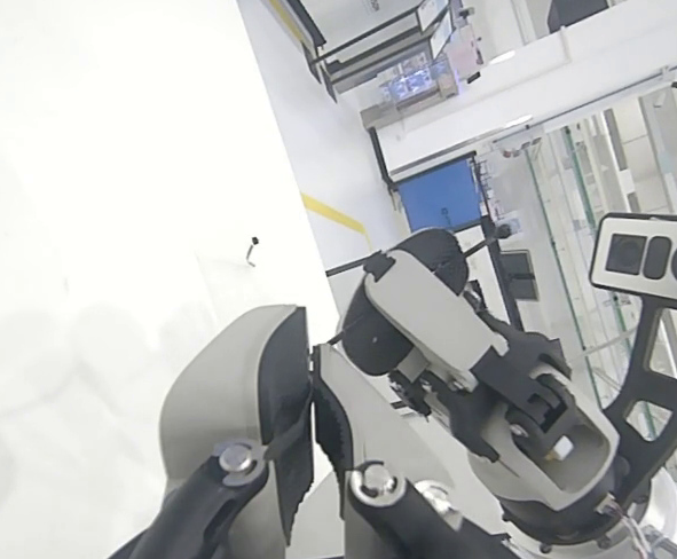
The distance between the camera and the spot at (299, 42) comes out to 111.2 in.
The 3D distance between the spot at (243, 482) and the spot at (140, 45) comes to 14.7 in.
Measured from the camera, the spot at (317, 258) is 23.0 in away.
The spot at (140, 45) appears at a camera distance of 14.6 in.
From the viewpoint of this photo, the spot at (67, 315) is 8.9 in away.
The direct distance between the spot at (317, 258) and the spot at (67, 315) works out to 14.7 in.
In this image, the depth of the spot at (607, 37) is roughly 121.5 in.
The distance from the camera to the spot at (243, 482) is 3.4 in.
